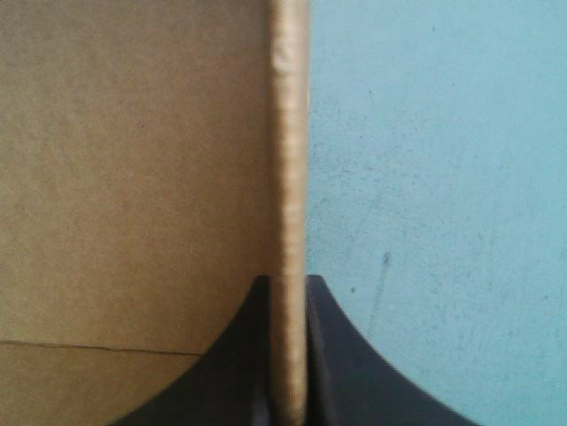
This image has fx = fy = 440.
(1) How far is it from the spot at <417, 138> over to the spot at <332, 382>? Answer in centimetres. Round it.
Solution: Approximately 34 centimetres.
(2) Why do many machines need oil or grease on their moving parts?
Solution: It reduces friction and wear where the parts rub against each other.
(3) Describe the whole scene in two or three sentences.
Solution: The left side is filled by brown cardboard, with a dark seam running across it near the bottom, and its blurry edge runs from top to bottom. To the right is a light blue surface with small dark specks and scuffs. A dark, out-of-focus gripper shape is partly hidden behind the cardboard edge at the bottom.
(4) In the actual world, the point @ <442, 177> is how far from the spot at <322, 169>? Answer in centimetres. Round it.
Solution: Approximately 10 centimetres.
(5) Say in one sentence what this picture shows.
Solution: It shows a close view of a brown cardboard surface with a blurry upright edge, next to a light blue surface, with a dark gripper at the bottom.
(6) What's the camera's distance to the spot at <322, 169>? Answer in centimetres. Round it.
Solution: Approximately 37 centimetres.
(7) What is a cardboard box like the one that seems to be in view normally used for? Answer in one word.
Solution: Storage
(8) What is the distance between the camera and the point @ <442, 177>? Answer in centimetres. Round it.
Solution: Approximately 37 centimetres.
